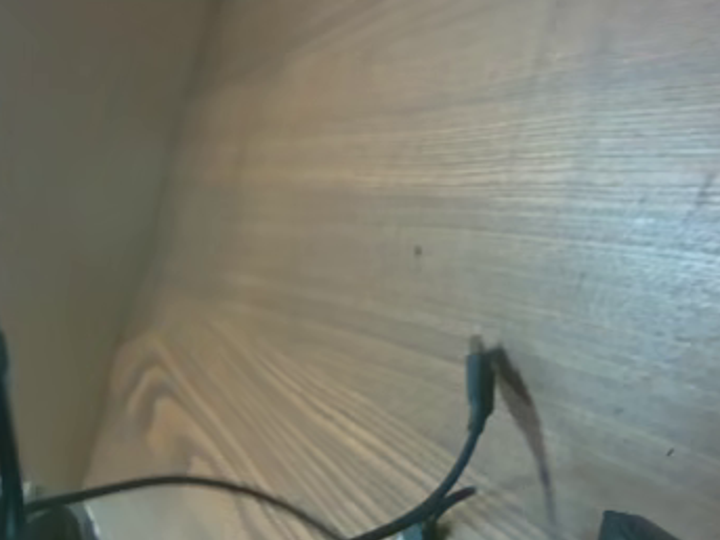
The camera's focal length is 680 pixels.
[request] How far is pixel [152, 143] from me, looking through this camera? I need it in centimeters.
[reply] 82.9 centimeters.
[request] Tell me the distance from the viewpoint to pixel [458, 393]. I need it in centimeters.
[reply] 31.7 centimeters.
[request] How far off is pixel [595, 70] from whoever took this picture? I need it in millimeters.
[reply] 296 millimeters.
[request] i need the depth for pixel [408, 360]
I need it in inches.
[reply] 14.0 inches.
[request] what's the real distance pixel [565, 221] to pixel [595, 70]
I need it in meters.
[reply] 0.067 meters.
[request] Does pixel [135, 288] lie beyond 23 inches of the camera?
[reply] Yes.
